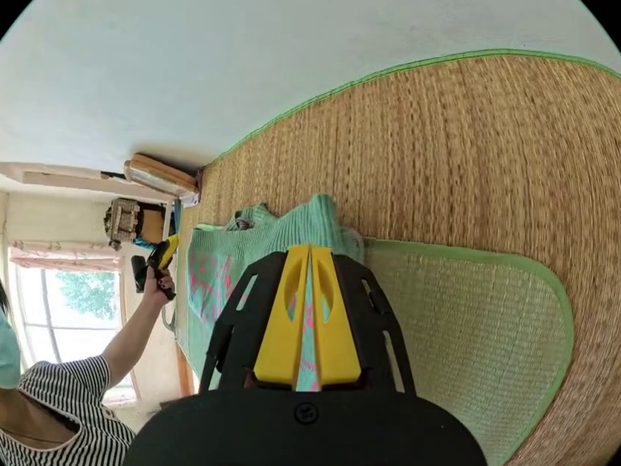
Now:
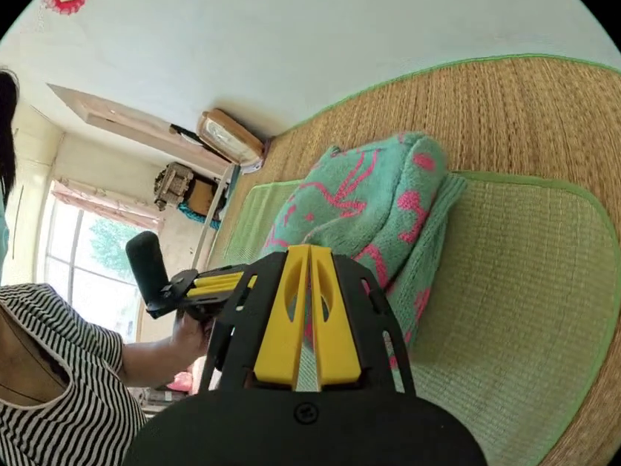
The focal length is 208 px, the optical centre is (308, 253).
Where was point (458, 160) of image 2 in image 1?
[387, 223]
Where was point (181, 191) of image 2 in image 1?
[131, 227]
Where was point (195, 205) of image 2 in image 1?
[149, 235]
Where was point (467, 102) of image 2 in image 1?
[398, 136]
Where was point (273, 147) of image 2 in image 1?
[205, 180]
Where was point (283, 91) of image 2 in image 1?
[197, 130]
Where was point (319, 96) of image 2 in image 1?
[235, 128]
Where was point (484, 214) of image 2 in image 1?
[415, 293]
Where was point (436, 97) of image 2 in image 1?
[360, 128]
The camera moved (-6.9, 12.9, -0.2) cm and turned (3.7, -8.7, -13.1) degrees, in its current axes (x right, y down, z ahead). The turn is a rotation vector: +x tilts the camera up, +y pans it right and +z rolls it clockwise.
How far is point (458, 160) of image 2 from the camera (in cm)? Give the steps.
In image 1: (387, 223)
Lens distortion: too large to triangulate
Depth by eye ≈ 22.1 cm
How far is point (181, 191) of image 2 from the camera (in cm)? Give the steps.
In image 1: (131, 227)
Lens distortion: too large to triangulate
Depth by eye ≈ 188.3 cm
